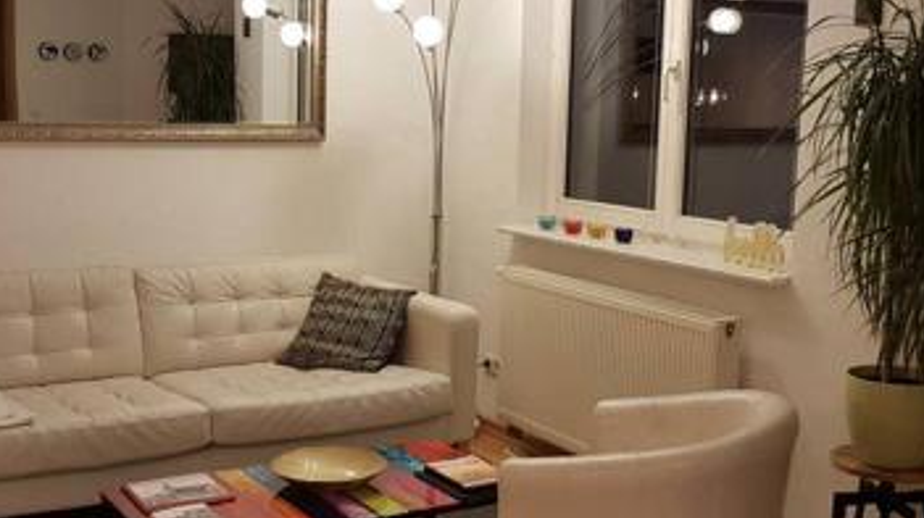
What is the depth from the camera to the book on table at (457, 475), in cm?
354.9
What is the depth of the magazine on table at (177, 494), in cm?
337.4
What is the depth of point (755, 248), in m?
4.04
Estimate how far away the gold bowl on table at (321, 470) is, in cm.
348.0
